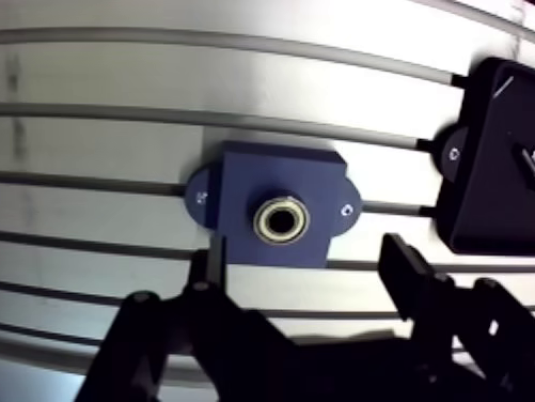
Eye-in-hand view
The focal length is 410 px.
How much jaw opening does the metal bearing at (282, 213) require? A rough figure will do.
roughly 3 cm
